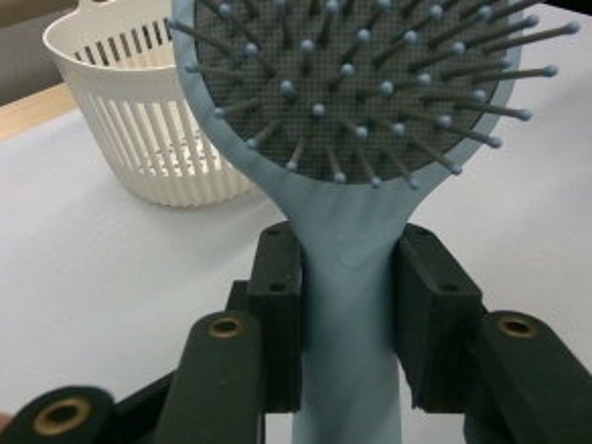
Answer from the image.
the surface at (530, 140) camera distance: 33.7 cm
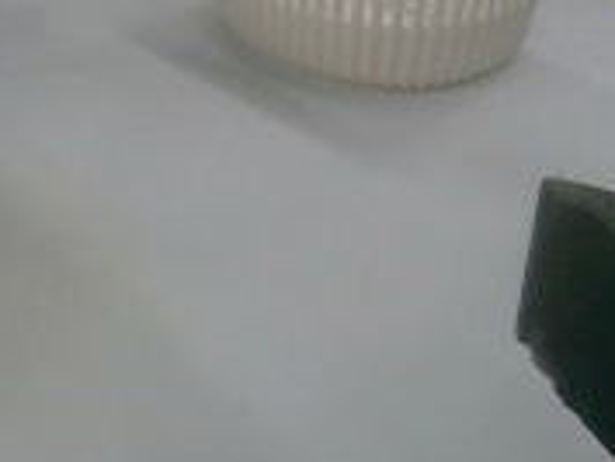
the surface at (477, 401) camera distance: 20.9 cm
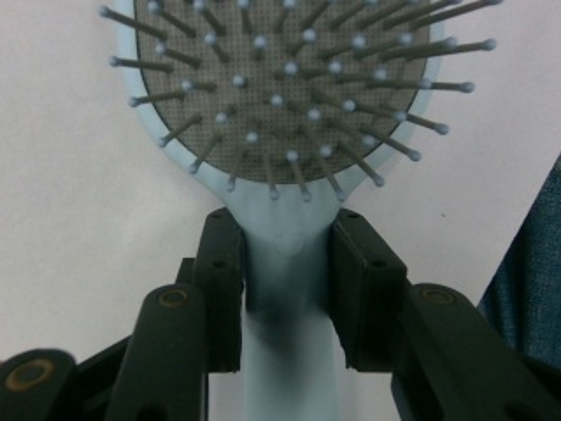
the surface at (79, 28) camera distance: 9.8 cm
